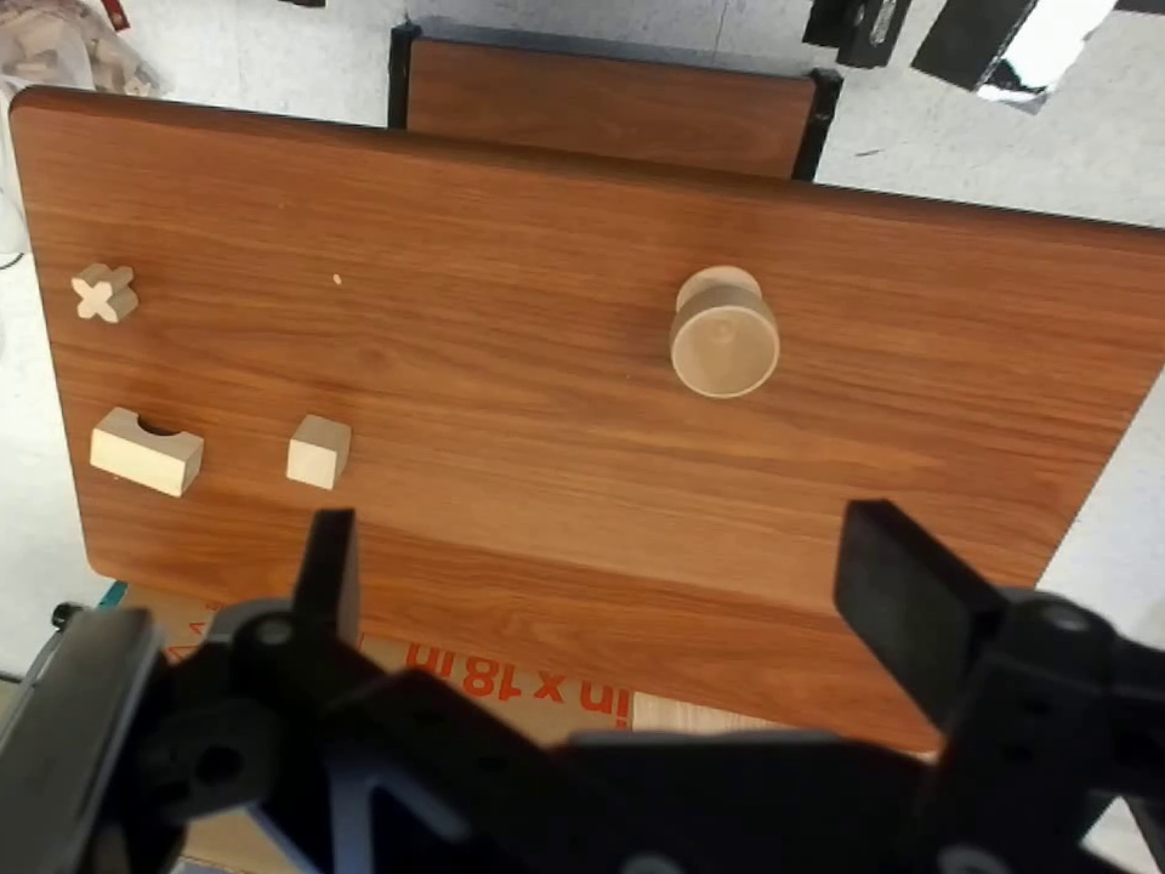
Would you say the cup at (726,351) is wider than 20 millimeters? Yep
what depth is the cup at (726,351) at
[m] 0.404 meters
